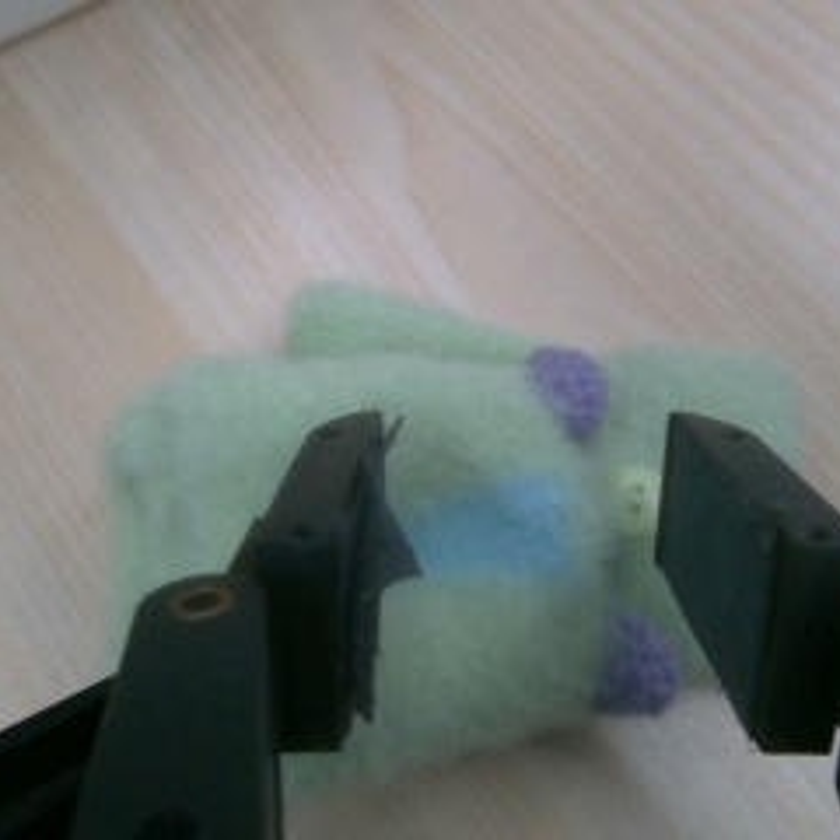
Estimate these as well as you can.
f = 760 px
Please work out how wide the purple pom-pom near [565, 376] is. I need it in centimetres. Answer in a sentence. To fit around the purple pom-pom near [565, 376], the fingers should spread 1.4 centimetres.
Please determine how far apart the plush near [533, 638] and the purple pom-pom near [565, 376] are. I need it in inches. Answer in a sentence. Going straight from the plush near [533, 638] to the purple pom-pom near [565, 376] covers 1.5 inches.
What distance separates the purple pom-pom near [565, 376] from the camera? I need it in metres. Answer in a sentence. The estimated depth of the purple pom-pom near [565, 376] from the camera is 0.110 metres.
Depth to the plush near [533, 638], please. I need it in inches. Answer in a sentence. The plush near [533, 638] is at a depth of 3.6 inches.
